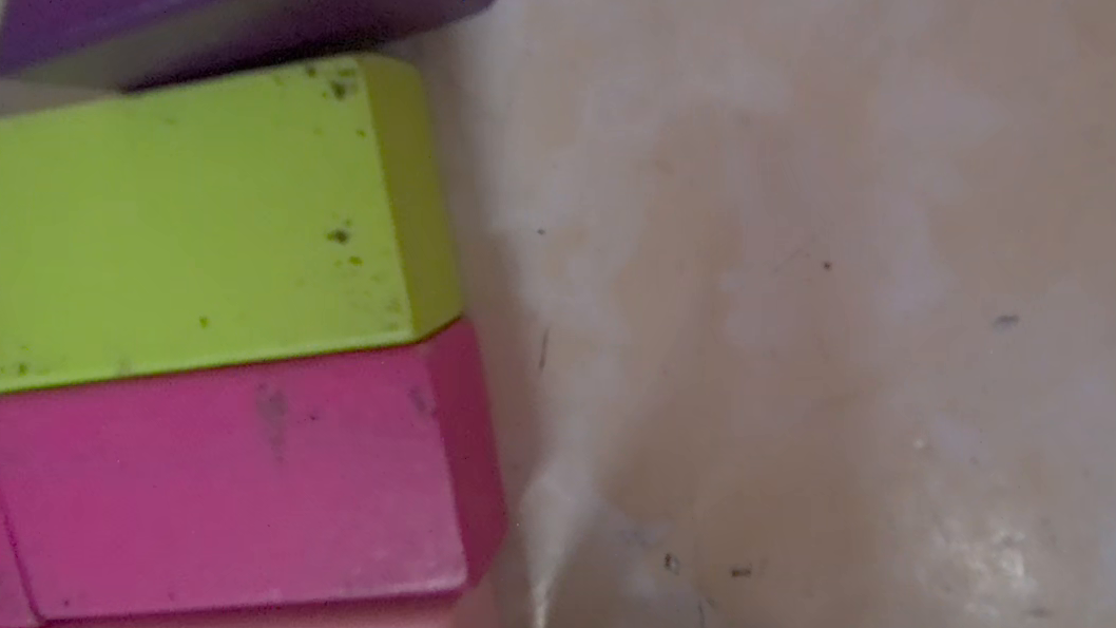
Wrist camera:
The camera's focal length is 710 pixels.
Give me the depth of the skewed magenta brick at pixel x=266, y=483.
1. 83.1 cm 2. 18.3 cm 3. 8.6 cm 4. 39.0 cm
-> 3
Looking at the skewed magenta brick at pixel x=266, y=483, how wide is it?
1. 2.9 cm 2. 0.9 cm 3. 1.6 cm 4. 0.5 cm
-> 1
